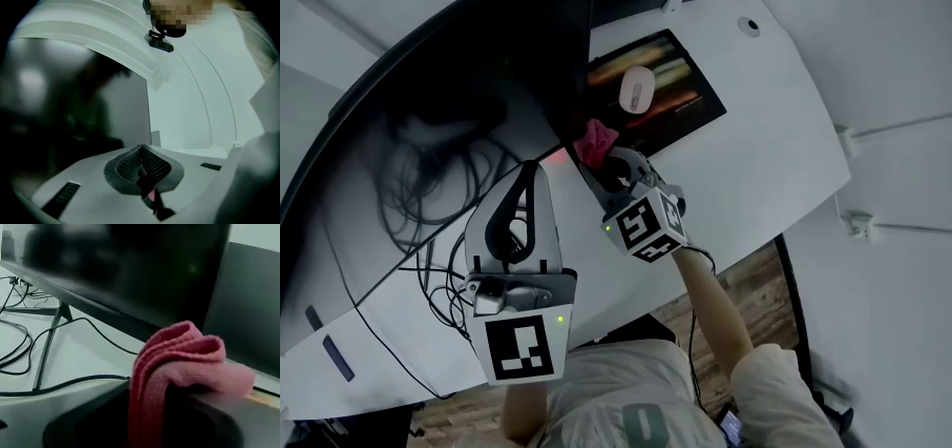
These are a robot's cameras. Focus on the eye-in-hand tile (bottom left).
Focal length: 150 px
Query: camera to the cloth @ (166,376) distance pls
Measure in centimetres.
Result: About 9.0cm from the camera.
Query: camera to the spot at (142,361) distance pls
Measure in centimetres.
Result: About 10.1cm from the camera.
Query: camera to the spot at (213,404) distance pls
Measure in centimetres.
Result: About 7.1cm from the camera.
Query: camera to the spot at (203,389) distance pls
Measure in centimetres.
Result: About 9.0cm from the camera.
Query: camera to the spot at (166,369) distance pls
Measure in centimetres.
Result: About 9.2cm from the camera.
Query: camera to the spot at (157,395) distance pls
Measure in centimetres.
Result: About 9.0cm from the camera.
